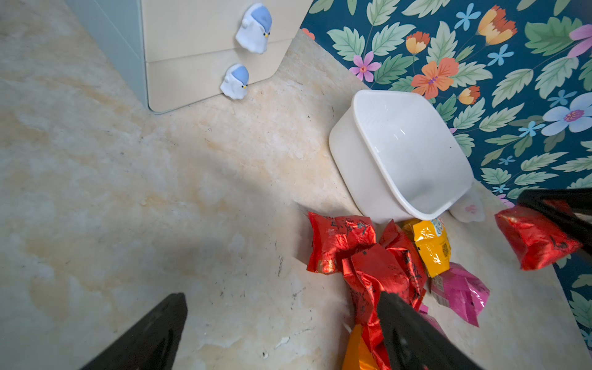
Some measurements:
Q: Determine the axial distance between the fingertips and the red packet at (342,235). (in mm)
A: 92 mm.
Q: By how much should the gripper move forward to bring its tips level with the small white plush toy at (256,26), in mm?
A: 141 mm.
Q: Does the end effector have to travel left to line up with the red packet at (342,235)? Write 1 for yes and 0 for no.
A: 0
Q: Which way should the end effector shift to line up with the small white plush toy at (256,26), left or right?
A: Left.
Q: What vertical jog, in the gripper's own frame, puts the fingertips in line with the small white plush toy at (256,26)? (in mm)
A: Up: 120 mm.
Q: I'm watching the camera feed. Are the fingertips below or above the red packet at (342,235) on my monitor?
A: Below.
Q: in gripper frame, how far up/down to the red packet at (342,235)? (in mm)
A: Down: 40 mm.
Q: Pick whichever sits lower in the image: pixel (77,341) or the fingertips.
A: Pixel (77,341).
